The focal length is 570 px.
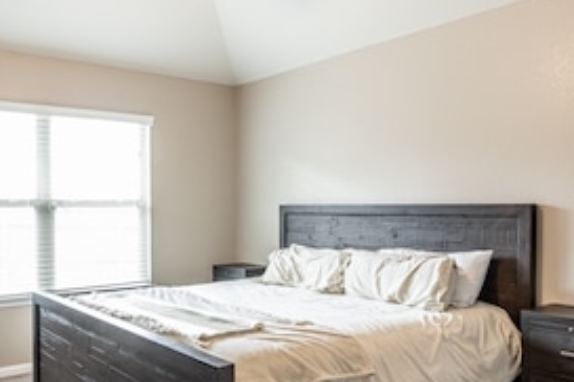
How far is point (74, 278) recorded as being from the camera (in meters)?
4.52

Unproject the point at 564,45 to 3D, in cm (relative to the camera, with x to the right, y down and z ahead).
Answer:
(154, -82, 352)

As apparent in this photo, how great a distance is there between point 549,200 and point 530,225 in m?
0.18

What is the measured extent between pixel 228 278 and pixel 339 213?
1.19 metres

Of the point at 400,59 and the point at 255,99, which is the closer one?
the point at 400,59

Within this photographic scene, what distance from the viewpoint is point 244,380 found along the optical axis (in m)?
2.10

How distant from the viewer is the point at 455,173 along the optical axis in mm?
3994

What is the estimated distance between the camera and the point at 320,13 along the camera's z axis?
4.36m

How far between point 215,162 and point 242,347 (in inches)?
134

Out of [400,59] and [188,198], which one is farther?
[188,198]

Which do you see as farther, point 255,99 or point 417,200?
point 255,99

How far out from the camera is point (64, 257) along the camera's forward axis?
4456 millimetres

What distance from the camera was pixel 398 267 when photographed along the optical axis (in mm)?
3631

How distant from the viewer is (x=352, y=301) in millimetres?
3586

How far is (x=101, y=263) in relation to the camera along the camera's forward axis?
184 inches

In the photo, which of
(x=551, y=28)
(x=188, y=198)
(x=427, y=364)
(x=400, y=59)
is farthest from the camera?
(x=188, y=198)

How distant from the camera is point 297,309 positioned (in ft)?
10.7

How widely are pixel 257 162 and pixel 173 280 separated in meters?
1.38

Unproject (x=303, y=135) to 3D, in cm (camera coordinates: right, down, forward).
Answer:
(11, -47, 503)

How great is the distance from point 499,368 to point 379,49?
7.99ft

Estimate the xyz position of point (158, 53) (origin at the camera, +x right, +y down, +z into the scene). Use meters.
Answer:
(-1.13, -1.17, 4.82)

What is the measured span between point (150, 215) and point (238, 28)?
179 centimetres

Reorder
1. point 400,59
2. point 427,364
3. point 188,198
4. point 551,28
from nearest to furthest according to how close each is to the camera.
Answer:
point 427,364 < point 551,28 < point 400,59 < point 188,198
